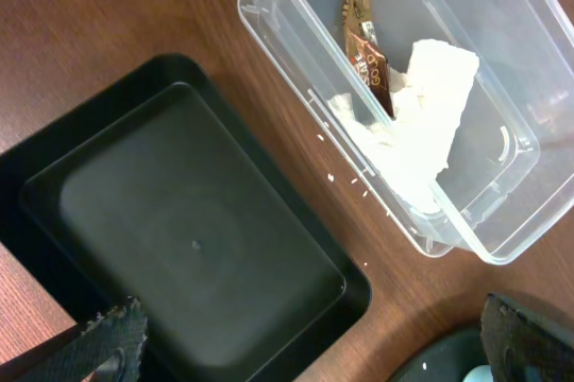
| gap fingertips the shallow black tray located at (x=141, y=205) | 10 in |
